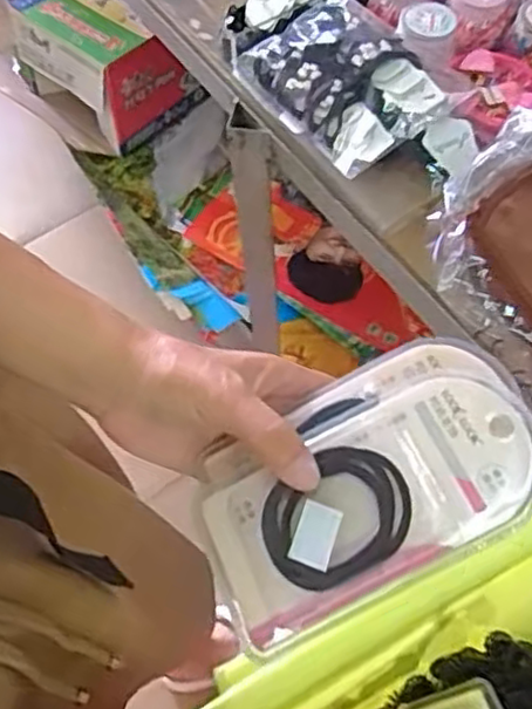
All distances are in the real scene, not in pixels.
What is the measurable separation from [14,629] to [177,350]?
152 mm

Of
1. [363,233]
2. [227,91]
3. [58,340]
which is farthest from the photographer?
[227,91]

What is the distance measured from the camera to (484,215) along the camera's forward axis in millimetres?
557

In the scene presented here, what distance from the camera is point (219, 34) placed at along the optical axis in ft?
2.354

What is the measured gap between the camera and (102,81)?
118.8cm

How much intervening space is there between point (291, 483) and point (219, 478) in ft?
0.159

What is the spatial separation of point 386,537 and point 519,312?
0.291 m

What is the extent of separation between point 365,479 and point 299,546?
38mm

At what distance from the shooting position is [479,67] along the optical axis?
0.670 meters

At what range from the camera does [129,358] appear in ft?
1.123

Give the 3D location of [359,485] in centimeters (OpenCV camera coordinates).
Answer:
(3.8, 5.1, 33.2)

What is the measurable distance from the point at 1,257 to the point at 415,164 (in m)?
0.401

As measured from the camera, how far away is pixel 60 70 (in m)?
1.262

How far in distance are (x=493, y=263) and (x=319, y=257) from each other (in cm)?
67.2

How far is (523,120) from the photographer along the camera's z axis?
61.0 centimetres

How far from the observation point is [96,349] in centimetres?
34.5

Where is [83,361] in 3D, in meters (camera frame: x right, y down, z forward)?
(-0.083, 0.001, 0.346)

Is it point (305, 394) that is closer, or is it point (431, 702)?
point (305, 394)

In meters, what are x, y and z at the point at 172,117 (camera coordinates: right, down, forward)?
(-0.180, -0.461, 1.392)

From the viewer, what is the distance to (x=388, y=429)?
1.112ft

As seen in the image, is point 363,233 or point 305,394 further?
point 363,233

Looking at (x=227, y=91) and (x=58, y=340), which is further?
(x=227, y=91)

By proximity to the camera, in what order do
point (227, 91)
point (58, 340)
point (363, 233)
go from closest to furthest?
point (58, 340) < point (363, 233) < point (227, 91)
